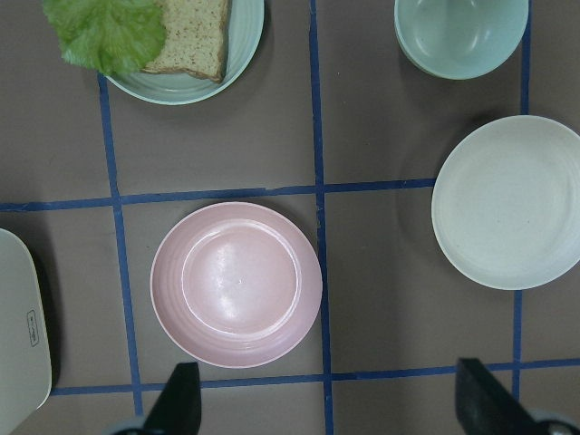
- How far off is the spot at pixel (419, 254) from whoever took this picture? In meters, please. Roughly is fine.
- Close to 0.52 m.
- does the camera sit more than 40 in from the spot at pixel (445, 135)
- no
